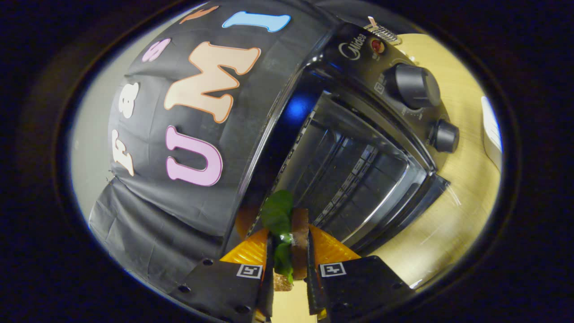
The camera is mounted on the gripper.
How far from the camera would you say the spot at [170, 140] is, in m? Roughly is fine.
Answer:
It's roughly 0.47 m from the lens.
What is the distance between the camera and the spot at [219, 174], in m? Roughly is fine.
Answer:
0.59 m from the camera.
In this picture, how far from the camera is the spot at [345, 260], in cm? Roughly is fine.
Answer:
Somewhere near 7 cm.
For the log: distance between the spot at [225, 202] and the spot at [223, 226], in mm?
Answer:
Estimated: 201 mm.
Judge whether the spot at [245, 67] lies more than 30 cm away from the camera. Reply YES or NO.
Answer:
YES
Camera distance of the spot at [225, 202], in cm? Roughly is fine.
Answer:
Roughly 66 cm.
